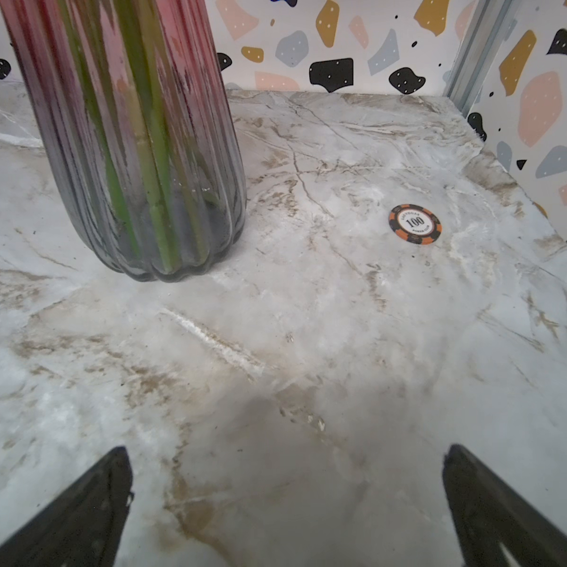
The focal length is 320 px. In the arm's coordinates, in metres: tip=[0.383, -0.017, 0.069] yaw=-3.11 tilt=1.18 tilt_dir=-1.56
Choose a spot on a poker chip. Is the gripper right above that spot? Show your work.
Poker chip: at (414, 224)
Spot straight below the gripper: (282, 496)
Error right in the image ≈ 0.096 m
Error up in the image ≈ 0.167 m
Image right, in the arm's axes = (cos(yaw), sin(yaw)) = (cos(-3.11), sin(-3.11)) = (-1.000, -0.032)
Image up, in the arm's axes = (-sin(yaw), cos(yaw)) = (0.032, -1.000)
Move = error right × image right + error up × image up = 0.096 × (-1.000, -0.032) + 0.167 × (0.032, -1.000) = (-0.091, -0.170) m
Goal = tip + move = (0.383, -0.017) + (-0.091, -0.170) = (0.292, -0.187) m
Distance to move = √((-0.091)² + (-0.170)²) = 0.193 m
Lined up (within 0.02 m)? 0.193 ≥ 0.02, so no
